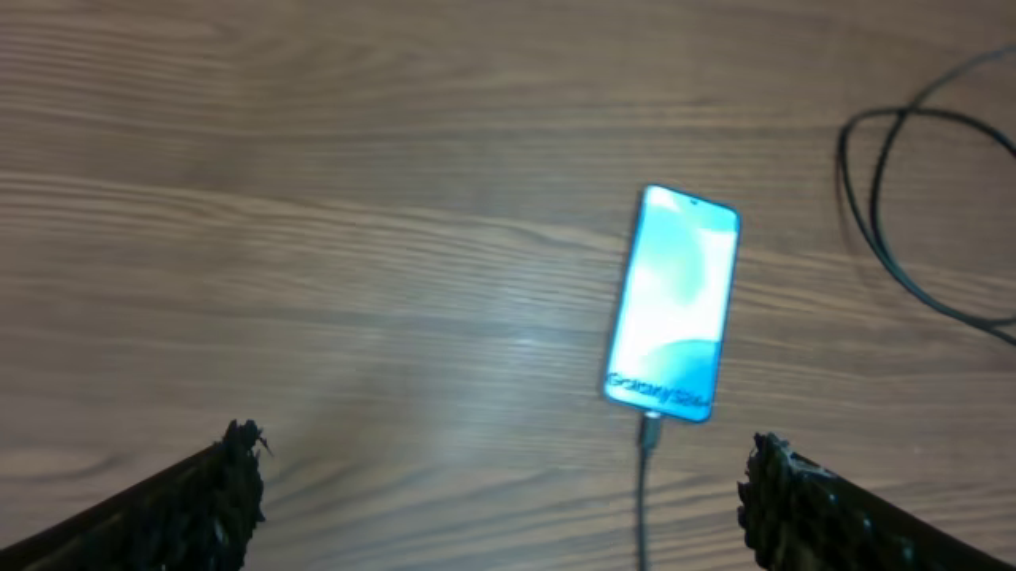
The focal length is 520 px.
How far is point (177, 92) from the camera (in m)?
0.342
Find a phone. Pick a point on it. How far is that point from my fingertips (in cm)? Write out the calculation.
Where the fingertips would meet: at (504, 468), depth ≈ 9.5 cm
Phone: at (661, 371), depth ≈ 34.4 cm
Ahead = object depth − fingertip depth = 34.4 − 9.5 = 24.9 cm
Right of the fingertips ≈ 10.2 cm
Down from the fingertips ≈ 2.4 cm
Straight-line distance = √(ahead² + right² + down²) = √(24.9² + 10.2² + 2.4²) = 27.0 cm
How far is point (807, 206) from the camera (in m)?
0.400
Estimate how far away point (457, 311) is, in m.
0.340
